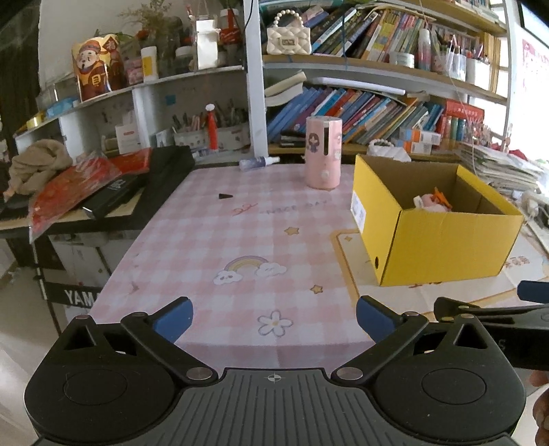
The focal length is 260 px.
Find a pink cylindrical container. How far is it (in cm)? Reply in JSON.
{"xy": [323, 153], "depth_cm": 53.2}
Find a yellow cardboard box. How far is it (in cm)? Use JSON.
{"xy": [443, 240], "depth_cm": 27.3}
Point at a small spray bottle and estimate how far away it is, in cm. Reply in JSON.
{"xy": [259, 162], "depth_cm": 70.0}
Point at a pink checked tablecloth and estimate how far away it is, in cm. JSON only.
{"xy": [240, 233], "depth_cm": 44.1}
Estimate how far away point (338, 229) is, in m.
0.441
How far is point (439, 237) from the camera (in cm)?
27.1
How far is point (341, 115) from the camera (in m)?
0.736
